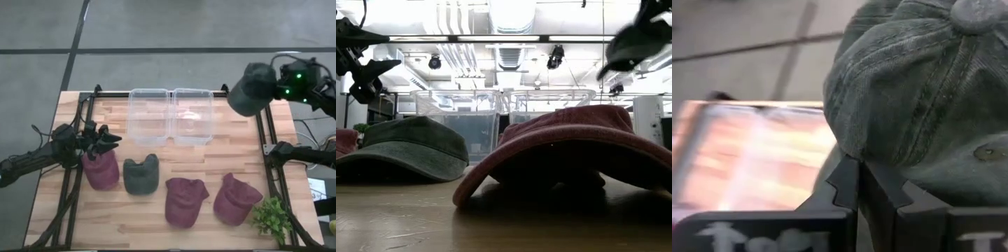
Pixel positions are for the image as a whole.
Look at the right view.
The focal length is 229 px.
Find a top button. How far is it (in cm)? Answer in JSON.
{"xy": [976, 14], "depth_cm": 10.2}
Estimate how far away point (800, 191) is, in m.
0.53
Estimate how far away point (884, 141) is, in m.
0.11
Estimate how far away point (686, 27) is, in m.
3.47
